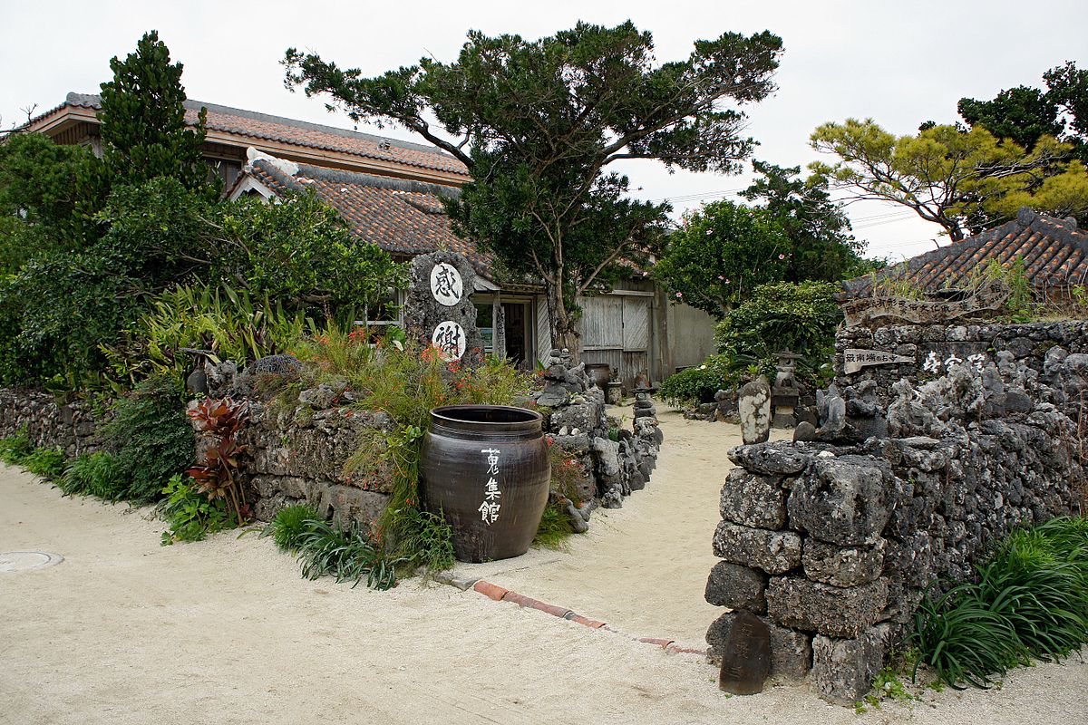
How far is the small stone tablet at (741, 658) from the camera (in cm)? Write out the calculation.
Endpoints: (753, 613), (735, 695)
Real size ≈ 39.1 cm
Size in pixels = sqrt((753 - 735)^2 + (695 - 613)^2) = 84 px
Focal length ≈ 750 px
Distance from the camera = focal length * real size / size in pixels = 750 * 39.1 / 84 = 349.1 cm
